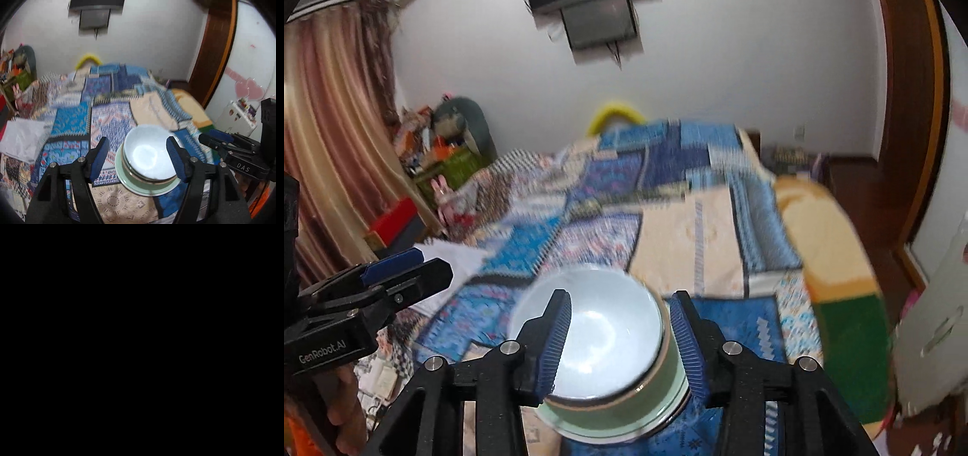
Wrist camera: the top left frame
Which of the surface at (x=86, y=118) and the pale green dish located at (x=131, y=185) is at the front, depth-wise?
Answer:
The pale green dish located at (x=131, y=185)
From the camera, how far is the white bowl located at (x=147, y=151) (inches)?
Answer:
About 10.0 in
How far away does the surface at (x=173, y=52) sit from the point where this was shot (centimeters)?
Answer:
About 167.4 cm
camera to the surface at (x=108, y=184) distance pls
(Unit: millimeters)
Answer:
About 211 mm
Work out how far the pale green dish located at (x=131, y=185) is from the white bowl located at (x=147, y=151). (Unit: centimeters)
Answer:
About 9.4 cm
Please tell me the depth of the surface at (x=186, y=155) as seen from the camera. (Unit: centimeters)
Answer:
About 8.4 cm
